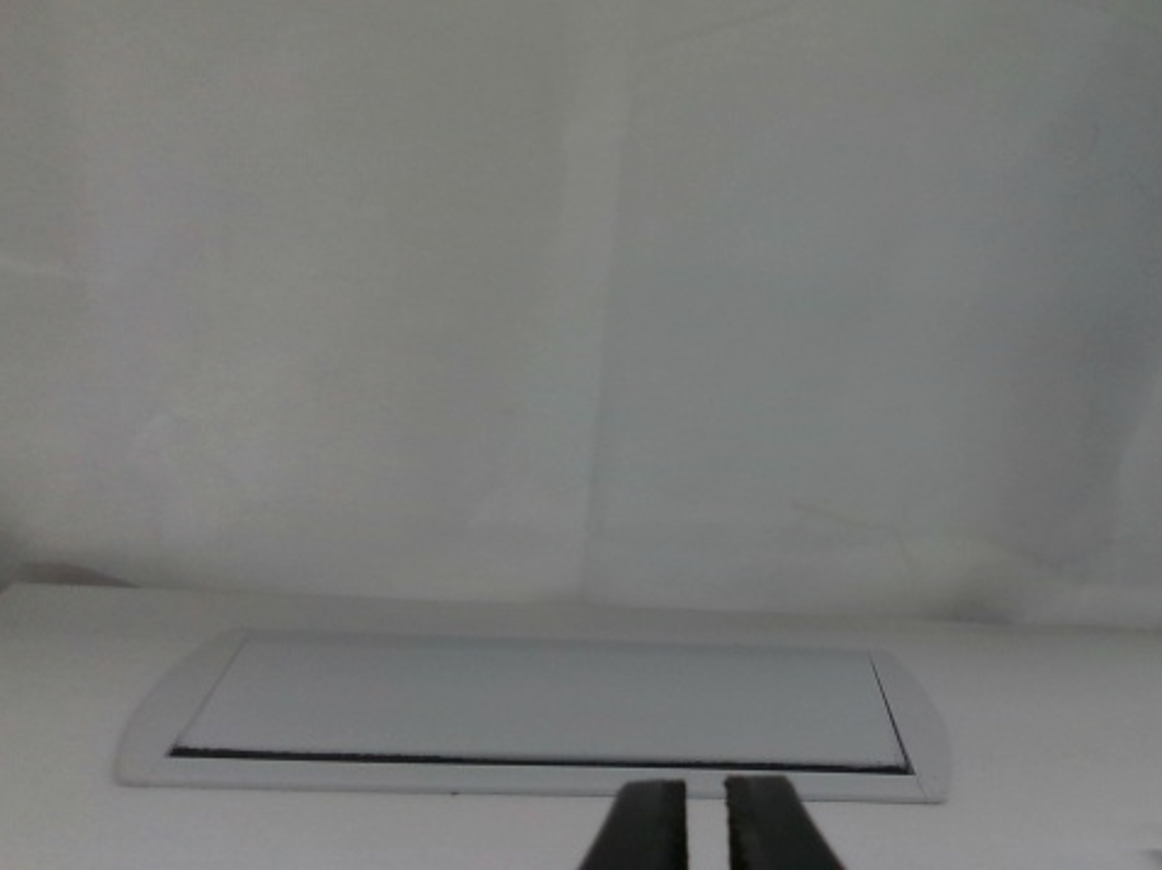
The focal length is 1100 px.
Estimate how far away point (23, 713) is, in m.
0.46
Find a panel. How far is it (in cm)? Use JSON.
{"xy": [540, 715], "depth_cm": 48.6}
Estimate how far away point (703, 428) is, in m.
0.56
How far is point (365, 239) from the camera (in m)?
0.52
